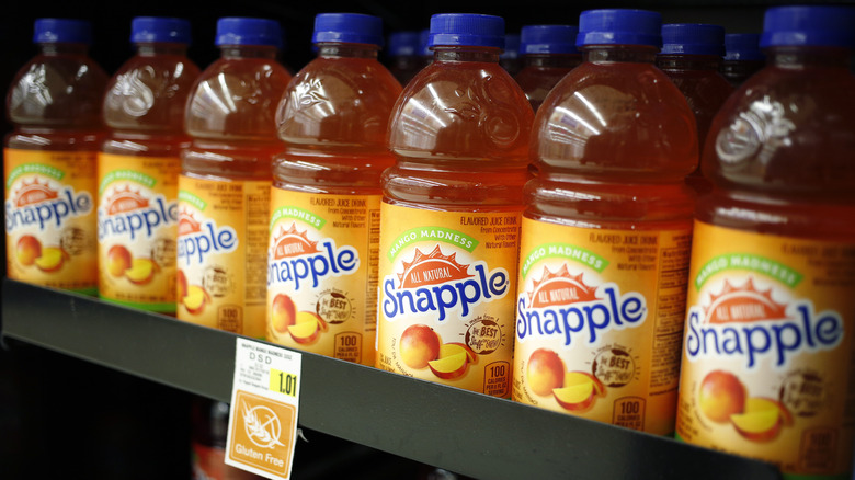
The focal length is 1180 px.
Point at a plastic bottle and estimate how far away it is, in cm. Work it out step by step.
Location: (608, 233)
Endpoints: (595, 418), (622, 10)
Size in the image = sqrt((622 - 595)^2 + (418 - 10)^2) = 409 px
Actual size ≈ 21.2 cm
Distance = focal length * actual size / size in the image = 1180 * 21.2 / 409 = 61.2 cm
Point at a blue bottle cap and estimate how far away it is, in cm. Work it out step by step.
Location: (619, 27)
Endpoints: (579, 27), (661, 27)
Size in the image = 661 - 579 = 82 px
Actual size ≈ 4.2 cm
Distance = focal length * actual size / size in the image = 1180 * 4.2 / 82 = 60.4 cm
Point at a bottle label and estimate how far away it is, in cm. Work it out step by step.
Location: (601, 323)
Endpoints: (592, 229), (612, 422)
Size in the image = sqrt((612 - 592)^2 + (422 - 229)^2) = 194 px
Actual size ≈ 10.0 cm
Distance = focal length * actual size / size in the image = 1180 * 10.0 / 194 = 60.8 cm
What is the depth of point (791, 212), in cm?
56.1
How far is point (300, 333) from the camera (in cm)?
71.0
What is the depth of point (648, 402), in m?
0.616
